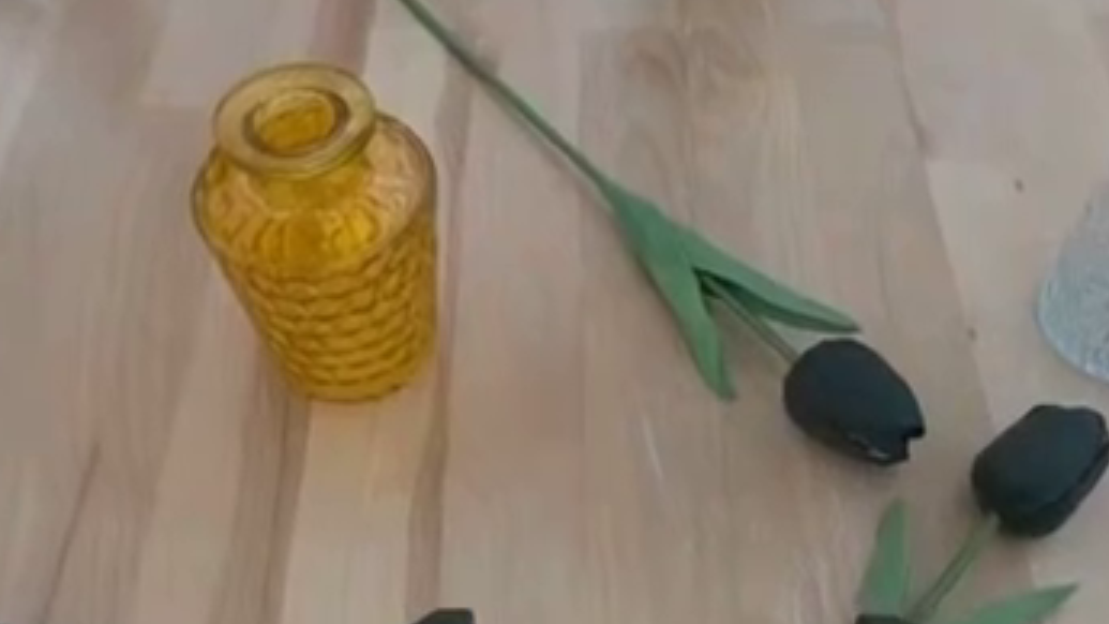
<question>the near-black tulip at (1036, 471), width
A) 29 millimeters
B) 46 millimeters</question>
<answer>A</answer>
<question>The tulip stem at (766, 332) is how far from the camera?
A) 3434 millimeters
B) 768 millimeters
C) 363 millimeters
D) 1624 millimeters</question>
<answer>C</answer>
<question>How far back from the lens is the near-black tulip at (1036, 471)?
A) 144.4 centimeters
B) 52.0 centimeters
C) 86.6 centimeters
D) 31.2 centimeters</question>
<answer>D</answer>
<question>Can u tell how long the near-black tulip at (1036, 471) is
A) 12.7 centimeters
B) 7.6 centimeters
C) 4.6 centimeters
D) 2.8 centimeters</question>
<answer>C</answer>
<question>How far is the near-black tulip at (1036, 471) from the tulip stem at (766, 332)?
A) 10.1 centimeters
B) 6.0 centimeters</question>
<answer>A</answer>
